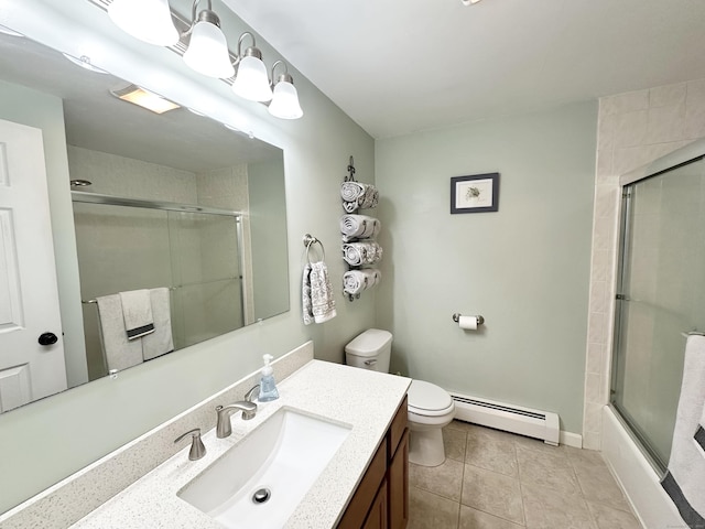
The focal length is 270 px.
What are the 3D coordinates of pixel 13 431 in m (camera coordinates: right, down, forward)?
(-0.70, 0.34, 0.56)

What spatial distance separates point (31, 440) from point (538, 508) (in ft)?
6.76

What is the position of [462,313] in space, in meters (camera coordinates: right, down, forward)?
(0.84, 0.37, 2.07)

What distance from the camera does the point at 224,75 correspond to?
0.84m

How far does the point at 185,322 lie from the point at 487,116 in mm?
2149

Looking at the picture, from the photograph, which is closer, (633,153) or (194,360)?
(194,360)

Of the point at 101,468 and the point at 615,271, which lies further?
the point at 615,271

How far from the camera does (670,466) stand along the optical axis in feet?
3.51

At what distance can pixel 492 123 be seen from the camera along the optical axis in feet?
6.23

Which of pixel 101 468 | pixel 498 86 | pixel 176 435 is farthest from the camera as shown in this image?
pixel 498 86

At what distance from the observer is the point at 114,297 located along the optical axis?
714mm

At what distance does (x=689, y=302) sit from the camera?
123 centimetres

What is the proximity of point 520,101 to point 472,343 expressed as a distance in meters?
1.66

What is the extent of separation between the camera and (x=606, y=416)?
5.65 feet

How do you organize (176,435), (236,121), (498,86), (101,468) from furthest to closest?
(498,86), (236,121), (176,435), (101,468)

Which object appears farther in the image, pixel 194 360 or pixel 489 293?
pixel 489 293

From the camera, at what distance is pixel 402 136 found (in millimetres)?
2170

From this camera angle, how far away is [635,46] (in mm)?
1222

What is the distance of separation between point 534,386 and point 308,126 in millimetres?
2265

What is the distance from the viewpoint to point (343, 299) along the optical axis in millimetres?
1825

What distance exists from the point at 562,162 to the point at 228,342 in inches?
86.1

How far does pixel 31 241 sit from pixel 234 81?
0.79 metres

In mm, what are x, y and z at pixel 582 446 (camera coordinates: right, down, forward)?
(1531, 1216, 1812)
